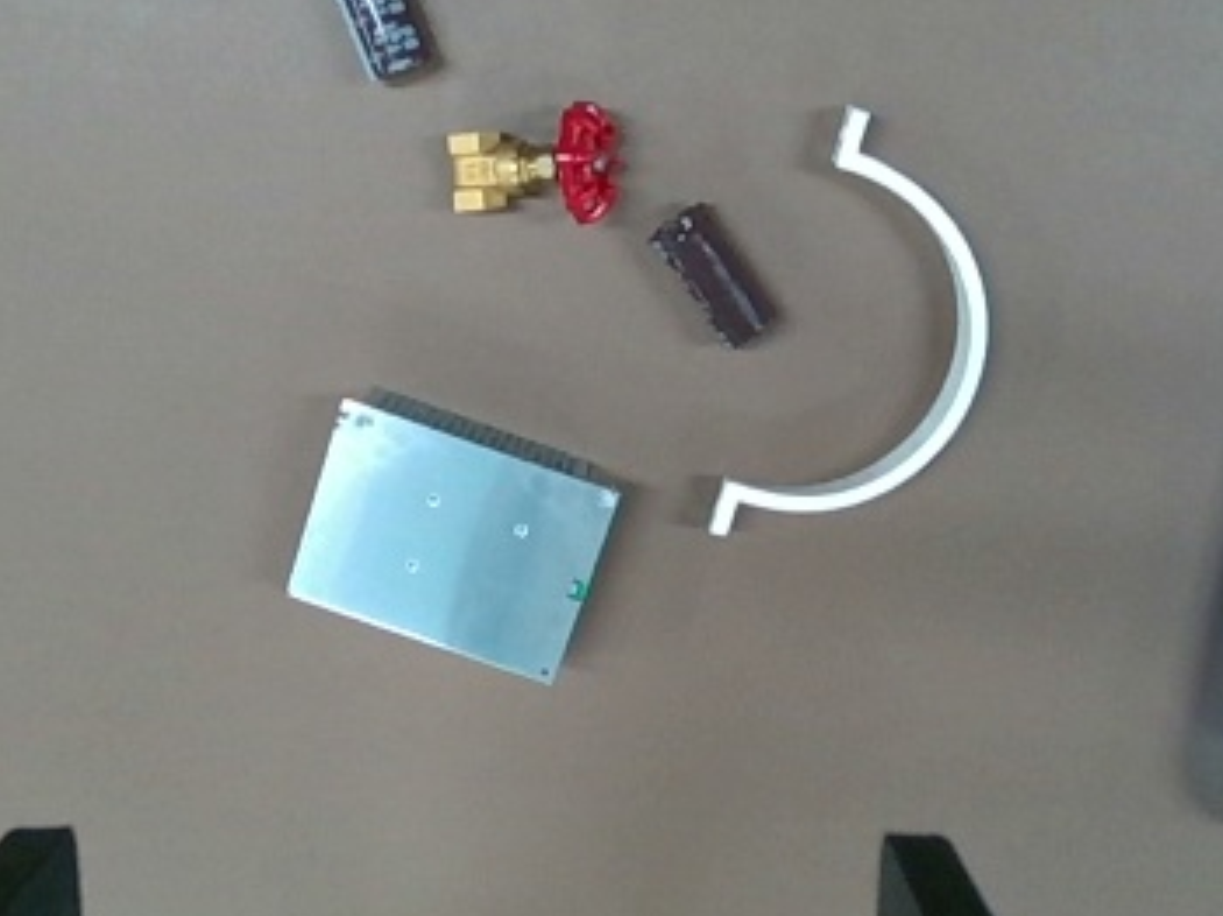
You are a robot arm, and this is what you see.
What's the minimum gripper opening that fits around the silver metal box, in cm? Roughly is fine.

13

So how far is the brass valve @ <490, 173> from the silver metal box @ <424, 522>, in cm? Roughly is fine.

16

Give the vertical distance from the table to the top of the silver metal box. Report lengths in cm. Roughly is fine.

4

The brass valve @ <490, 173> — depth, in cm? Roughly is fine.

59

